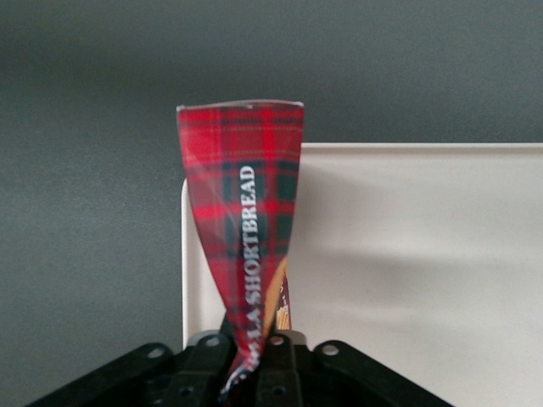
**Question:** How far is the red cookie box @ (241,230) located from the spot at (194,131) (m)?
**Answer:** 0.034 m

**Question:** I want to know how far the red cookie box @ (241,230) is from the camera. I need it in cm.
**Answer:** 10.0 cm

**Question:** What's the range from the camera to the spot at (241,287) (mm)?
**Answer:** 100 mm

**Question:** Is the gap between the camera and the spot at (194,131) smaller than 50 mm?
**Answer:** no

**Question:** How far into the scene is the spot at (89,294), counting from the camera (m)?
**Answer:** 0.210 m

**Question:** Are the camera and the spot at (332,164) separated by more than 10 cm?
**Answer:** yes

